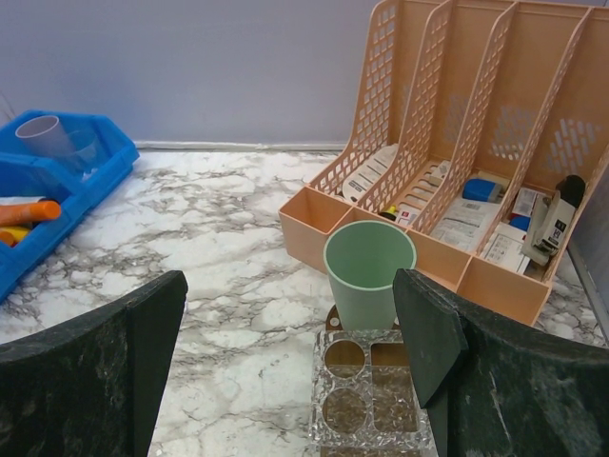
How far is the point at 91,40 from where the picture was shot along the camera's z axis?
0.695 metres

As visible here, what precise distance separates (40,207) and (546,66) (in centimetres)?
75.2

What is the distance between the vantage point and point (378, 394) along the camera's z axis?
0.320 m

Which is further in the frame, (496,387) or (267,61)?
(267,61)

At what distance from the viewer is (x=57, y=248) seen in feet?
2.063

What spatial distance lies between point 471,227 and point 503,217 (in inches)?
2.28

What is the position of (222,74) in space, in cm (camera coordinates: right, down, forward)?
(-15.9, -29.4, 70.6)

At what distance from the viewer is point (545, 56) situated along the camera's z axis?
0.475 m

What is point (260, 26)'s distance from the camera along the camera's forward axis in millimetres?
633

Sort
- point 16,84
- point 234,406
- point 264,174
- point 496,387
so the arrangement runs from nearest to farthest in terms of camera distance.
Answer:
point 496,387, point 234,406, point 264,174, point 16,84

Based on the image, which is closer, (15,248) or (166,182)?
(15,248)

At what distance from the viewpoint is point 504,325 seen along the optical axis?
0.286 ft

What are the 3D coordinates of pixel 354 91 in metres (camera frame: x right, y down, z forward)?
(0.089, -0.256, 0.693)

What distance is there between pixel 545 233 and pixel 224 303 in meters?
0.426

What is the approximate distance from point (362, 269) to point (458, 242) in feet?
0.618

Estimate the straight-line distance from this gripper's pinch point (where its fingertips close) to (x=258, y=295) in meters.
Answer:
0.386

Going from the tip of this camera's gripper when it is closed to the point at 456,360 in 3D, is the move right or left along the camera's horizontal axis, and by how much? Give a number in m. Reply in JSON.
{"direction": "right", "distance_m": 0.043}

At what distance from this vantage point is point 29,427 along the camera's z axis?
64 mm

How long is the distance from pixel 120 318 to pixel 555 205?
1.812ft

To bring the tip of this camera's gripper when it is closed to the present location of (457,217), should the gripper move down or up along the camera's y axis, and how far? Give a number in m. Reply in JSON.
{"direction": "up", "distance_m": 0.038}

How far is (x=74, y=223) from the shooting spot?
0.643m

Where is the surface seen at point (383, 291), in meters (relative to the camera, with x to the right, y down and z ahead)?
(0.069, 0.054, 0.332)

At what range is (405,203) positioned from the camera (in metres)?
0.617

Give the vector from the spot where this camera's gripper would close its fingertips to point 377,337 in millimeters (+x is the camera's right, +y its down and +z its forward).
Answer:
(73, 81, 199)

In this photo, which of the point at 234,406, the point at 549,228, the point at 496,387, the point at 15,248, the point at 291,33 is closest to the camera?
the point at 496,387

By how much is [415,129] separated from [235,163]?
35.8 cm

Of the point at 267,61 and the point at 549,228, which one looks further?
the point at 267,61
